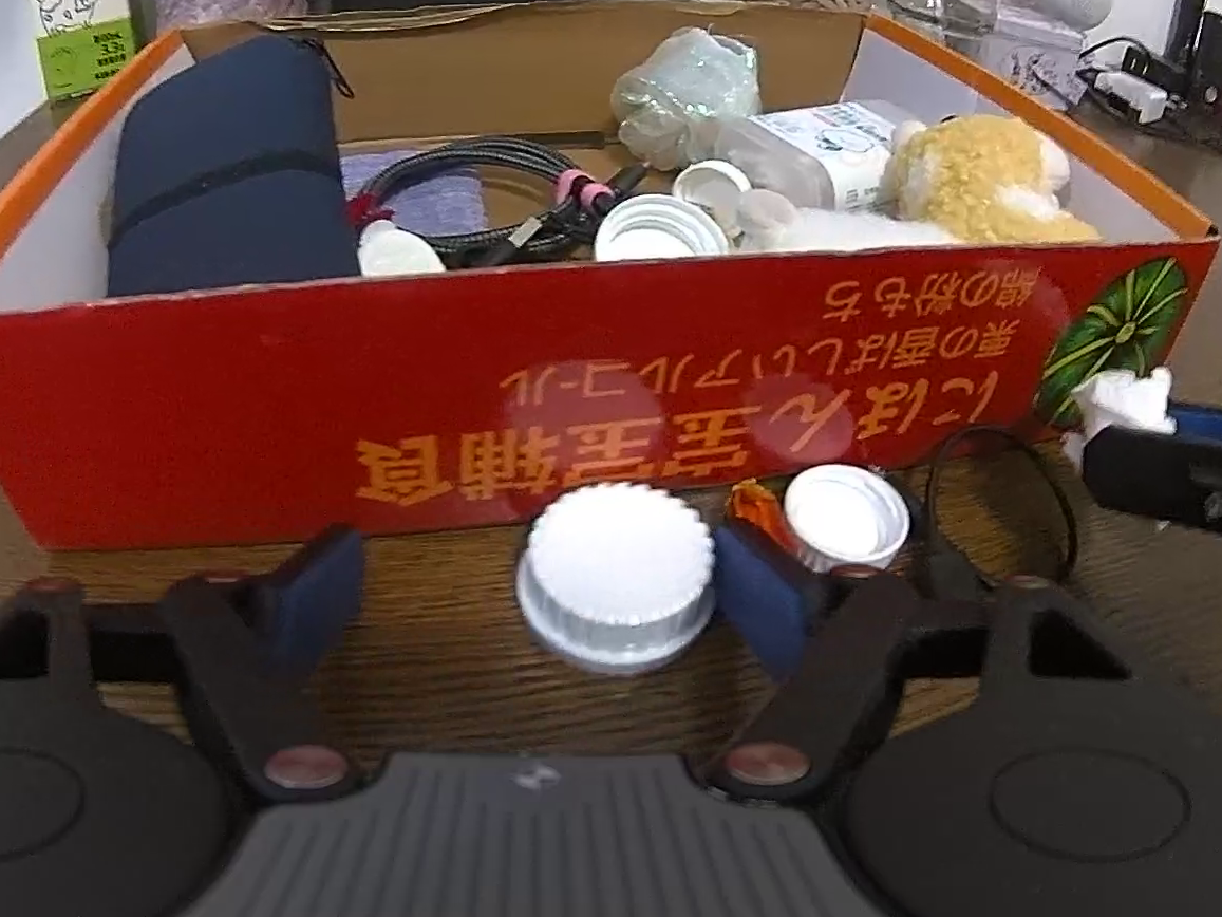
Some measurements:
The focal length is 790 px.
**Question:** Before I do anything, I need to know how wide the big white ribbed cap is. Measure in metres. Answer in a sentence.
**Answer:** The physical width of the big white ribbed cap comes out to 0.040 m.

**Question:** how far away is the big white ribbed cap from the camera in this shot
Measure in metres. Answer in a sentence.
**Answer:** The estimated depth of the big white ribbed cap from the camera is 0.148 m.

**Question:** Estimate how far from the lens the red box is. Measure in metres. Answer in a sentence.
**Answer:** The red box sits 0.151 m from the camera.

**Question:** Give the 3D distance separating the big white ribbed cap located at (x=613, y=586) and the red box located at (x=440, y=417). Measure in metres. Answer in a sentence.
**Answer:** A string stretched from the big white ribbed cap to the red box would measure 0.047 m.

